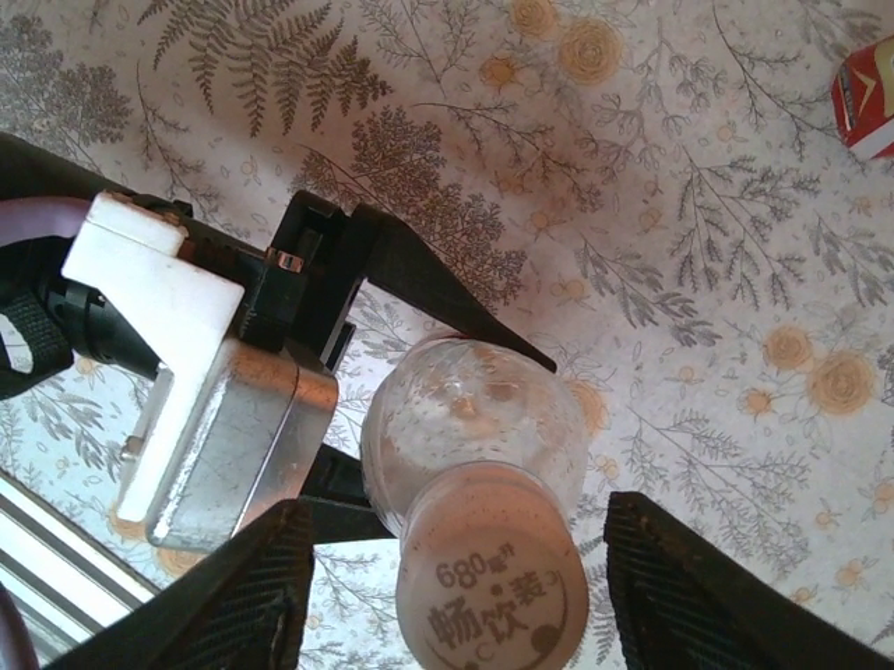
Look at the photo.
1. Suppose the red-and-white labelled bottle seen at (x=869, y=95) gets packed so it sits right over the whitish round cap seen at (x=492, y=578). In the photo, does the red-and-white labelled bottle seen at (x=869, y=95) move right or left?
left
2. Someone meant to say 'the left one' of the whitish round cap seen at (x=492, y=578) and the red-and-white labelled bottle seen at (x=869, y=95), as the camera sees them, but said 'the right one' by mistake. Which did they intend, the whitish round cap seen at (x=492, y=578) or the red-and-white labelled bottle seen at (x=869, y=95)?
the whitish round cap
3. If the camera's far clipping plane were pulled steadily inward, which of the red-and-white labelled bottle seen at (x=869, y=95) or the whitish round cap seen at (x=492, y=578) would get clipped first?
the red-and-white labelled bottle
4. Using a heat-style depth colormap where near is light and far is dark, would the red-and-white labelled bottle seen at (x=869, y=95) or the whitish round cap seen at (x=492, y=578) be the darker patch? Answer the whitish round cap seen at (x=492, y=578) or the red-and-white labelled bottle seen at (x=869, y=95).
the red-and-white labelled bottle
